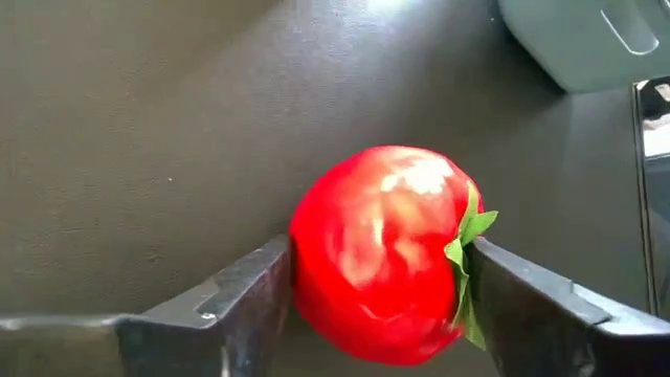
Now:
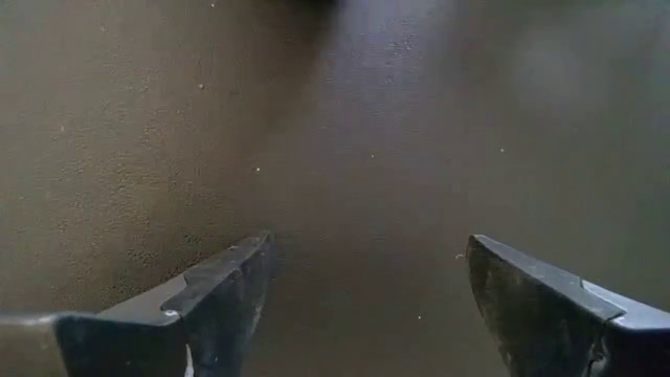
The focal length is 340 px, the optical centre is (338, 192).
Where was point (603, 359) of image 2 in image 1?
on the gripper
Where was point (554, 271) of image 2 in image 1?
on the gripper
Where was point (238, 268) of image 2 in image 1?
on the gripper
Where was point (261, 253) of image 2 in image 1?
on the gripper
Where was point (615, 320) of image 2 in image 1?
on the gripper
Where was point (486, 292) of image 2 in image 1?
on the gripper
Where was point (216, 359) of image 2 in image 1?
on the gripper
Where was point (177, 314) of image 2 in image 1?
on the gripper
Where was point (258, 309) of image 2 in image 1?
on the gripper
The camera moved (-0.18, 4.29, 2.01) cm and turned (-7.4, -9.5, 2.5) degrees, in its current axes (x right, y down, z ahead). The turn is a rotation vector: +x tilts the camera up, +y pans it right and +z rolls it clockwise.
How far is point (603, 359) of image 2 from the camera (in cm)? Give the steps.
Match in image 1: it moves with the camera, so can't triangulate
Depth ≈ 5.7 cm
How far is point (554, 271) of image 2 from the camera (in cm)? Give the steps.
Match in image 1: it moves with the camera, so can't triangulate
Depth ≈ 7.7 cm
